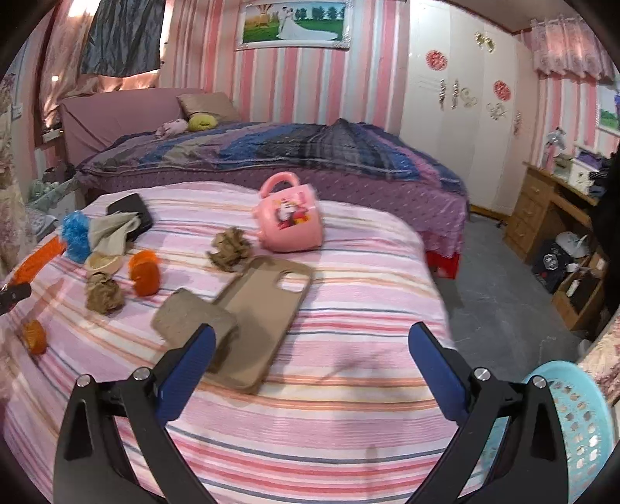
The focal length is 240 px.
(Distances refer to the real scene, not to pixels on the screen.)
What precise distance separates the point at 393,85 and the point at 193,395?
2912 mm

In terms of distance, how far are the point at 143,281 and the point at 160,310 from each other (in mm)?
82

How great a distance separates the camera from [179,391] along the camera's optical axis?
0.221 feet

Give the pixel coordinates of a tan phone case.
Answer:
(267,306)

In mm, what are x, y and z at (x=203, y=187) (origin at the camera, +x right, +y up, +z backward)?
(-198, 125, -401)

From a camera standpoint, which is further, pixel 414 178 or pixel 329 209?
pixel 414 178

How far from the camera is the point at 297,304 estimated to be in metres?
0.211

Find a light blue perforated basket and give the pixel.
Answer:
[574, 430]

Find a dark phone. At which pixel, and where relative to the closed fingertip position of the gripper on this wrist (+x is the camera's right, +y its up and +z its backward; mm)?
(132, 206), offset (-323, 123, -208)

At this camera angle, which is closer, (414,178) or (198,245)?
(198,245)

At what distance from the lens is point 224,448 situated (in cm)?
10.6

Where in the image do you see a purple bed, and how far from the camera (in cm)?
(271, 155), 81.2 cm

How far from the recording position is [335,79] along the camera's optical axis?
2.104 m

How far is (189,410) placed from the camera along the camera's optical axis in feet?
0.406

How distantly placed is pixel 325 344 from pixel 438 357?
0.111 metres

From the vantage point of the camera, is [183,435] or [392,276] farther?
[392,276]

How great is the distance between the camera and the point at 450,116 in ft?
5.305

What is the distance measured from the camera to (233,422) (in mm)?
123

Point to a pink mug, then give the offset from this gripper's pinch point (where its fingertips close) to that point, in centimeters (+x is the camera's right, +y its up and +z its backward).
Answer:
(289,221), offset (-2.4, 7.1, -12.4)

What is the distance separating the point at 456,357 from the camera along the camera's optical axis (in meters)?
0.076

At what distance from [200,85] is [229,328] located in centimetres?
329.1

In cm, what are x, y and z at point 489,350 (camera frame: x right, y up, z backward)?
(72.3, -38.6, -70.5)
